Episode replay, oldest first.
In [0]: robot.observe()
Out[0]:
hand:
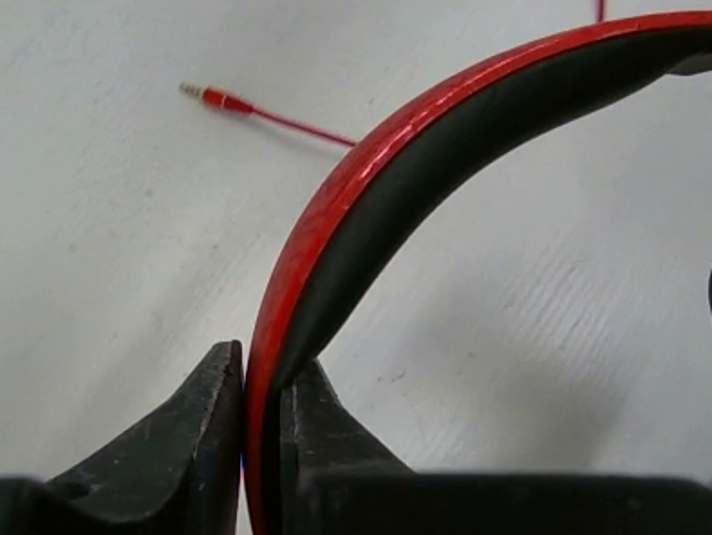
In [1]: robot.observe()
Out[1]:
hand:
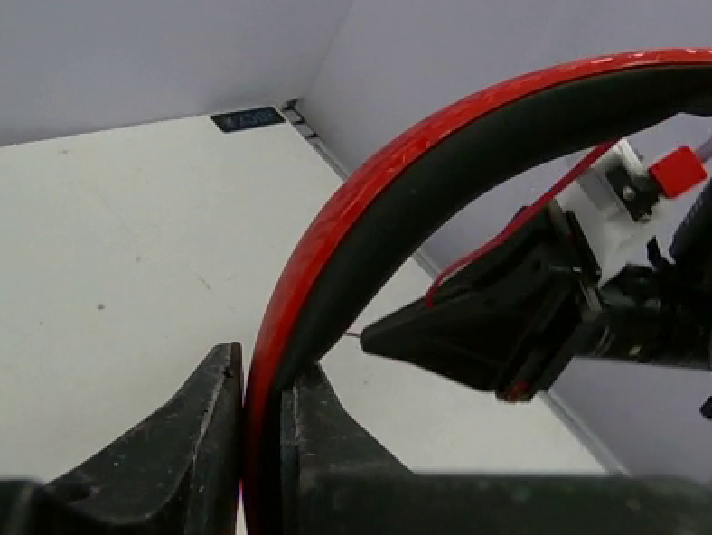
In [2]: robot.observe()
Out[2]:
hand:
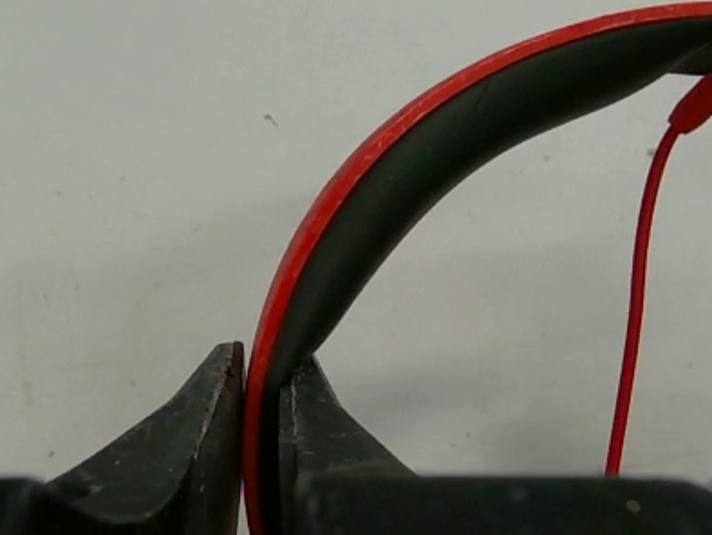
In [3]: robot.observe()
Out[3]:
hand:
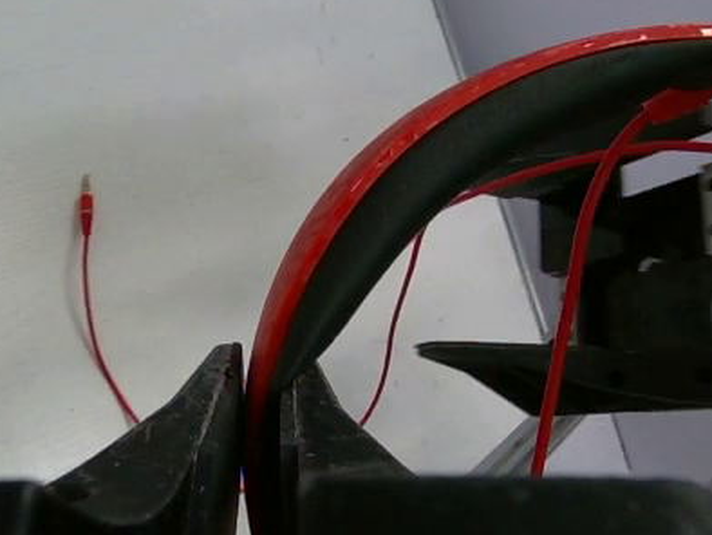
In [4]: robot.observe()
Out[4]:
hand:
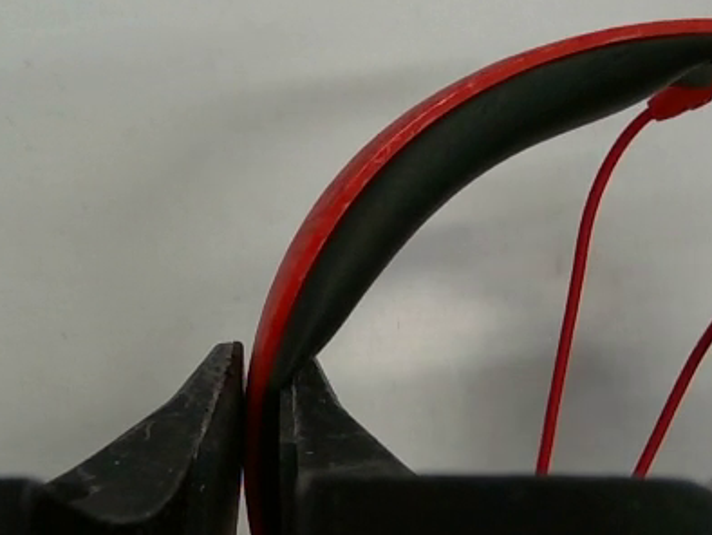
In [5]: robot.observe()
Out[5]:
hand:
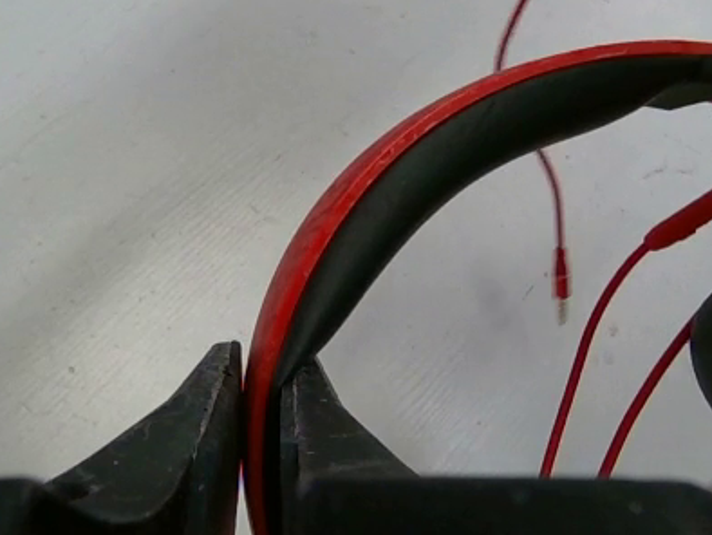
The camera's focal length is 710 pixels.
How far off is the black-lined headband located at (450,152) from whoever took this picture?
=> Approximately 12.6 cm
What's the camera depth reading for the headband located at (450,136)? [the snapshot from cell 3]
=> Approximately 12.1 cm
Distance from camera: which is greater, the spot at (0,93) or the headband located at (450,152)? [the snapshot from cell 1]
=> The spot at (0,93)
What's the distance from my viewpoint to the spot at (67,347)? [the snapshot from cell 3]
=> Approximately 37.3 cm
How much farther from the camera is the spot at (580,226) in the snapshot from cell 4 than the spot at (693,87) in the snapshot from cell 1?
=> 16.5 cm
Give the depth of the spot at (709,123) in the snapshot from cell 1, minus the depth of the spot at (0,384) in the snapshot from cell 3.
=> 36.1 cm
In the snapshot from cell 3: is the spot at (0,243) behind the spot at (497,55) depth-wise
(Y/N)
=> N
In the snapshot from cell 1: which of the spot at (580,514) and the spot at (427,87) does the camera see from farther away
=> The spot at (427,87)
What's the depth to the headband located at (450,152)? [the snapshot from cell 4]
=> Approximately 12.2 cm
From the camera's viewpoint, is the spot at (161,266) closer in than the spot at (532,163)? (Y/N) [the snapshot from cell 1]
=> N
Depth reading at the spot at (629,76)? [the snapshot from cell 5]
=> Approximately 13.2 cm
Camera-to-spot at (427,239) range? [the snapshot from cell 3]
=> Approximately 63.3 cm
